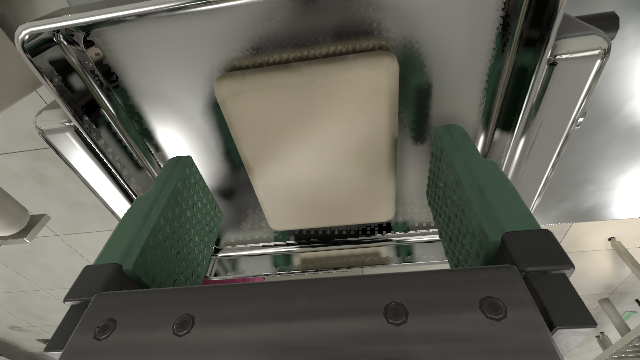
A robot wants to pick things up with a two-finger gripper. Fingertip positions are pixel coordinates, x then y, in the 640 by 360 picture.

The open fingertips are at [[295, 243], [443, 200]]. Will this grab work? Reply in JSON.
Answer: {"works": false, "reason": "slips"}

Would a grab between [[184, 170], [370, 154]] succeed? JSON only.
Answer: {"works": false, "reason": "finger_hits_object"}

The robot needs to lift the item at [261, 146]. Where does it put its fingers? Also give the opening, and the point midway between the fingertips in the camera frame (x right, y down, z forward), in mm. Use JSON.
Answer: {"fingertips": [[226, 163], [419, 141]], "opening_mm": 90, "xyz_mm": [0, -12, 141]}

